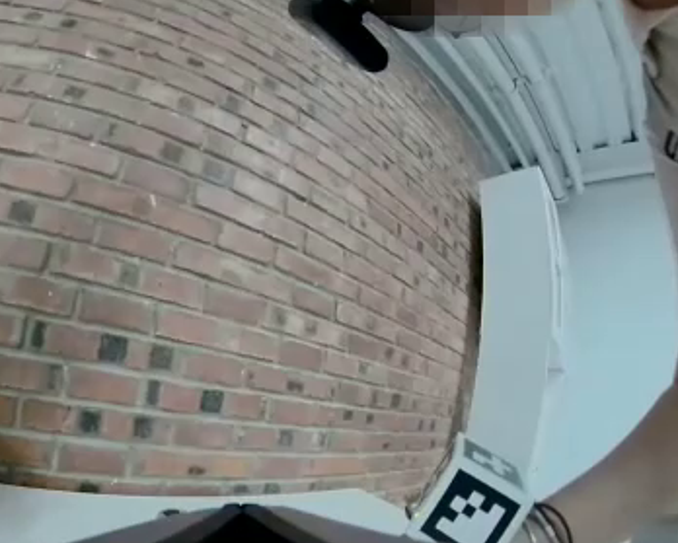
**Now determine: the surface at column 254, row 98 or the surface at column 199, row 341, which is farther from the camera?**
the surface at column 254, row 98

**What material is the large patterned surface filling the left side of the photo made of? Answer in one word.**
Brick

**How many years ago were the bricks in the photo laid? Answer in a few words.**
Can't tell from the photo.

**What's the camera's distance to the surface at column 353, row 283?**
around 71.4 cm

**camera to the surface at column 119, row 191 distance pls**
around 38.1 cm

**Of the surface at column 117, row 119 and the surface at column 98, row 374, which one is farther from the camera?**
the surface at column 117, row 119

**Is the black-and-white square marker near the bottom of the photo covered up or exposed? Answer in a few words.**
Exposed, not covered up.

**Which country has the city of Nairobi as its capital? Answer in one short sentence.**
Nairobi is the capital of Kenya.

